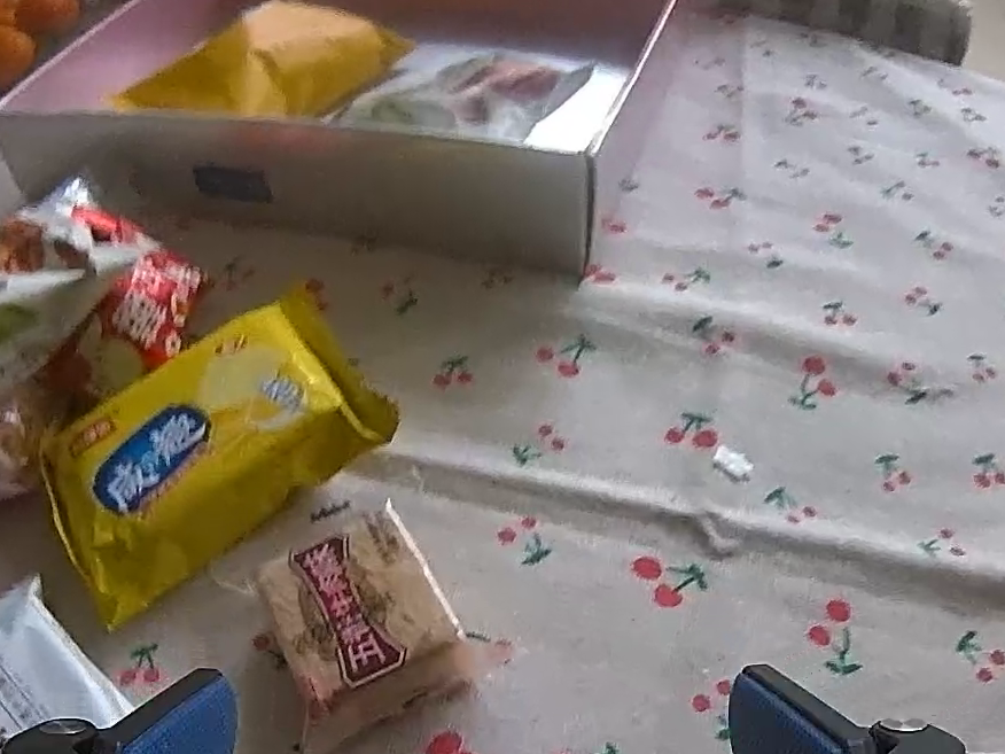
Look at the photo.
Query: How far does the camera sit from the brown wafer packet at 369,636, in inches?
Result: 6.5 in or so.
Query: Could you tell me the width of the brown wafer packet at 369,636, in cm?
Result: About 3.4 cm.
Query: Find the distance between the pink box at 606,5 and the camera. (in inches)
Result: The camera is 13.9 in from the pink box at 606,5.
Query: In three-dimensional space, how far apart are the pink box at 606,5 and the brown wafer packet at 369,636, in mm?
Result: Approximately 322 mm.
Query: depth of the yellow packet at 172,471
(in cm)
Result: Maybe 19.3 cm.
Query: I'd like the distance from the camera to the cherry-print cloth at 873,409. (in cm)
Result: Looks like 21.9 cm.
